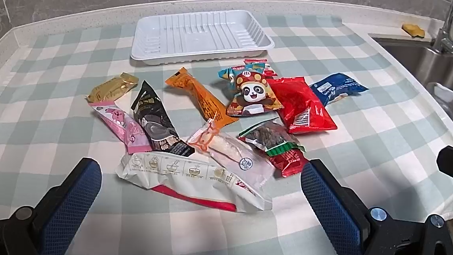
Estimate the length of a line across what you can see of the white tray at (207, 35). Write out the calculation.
Actual span ≈ 31.7 cm
Opposite edges: (133, 41), (263, 31)
Apparent span = √((263 - 133)² + (41 - 31)²) = 130 px
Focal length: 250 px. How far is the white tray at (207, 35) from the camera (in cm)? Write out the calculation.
Depth = focal length × actual span / apparent span = 250 × 31.7 / 130 = 61.0 cm
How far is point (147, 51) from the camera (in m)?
0.566
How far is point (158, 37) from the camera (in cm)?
62.1
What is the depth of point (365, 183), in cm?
27.2
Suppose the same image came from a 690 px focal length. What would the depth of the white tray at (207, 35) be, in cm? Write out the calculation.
Depth = focal length × actual span / apparent span = 690 × 31.7 / 130 = 168.3 cm
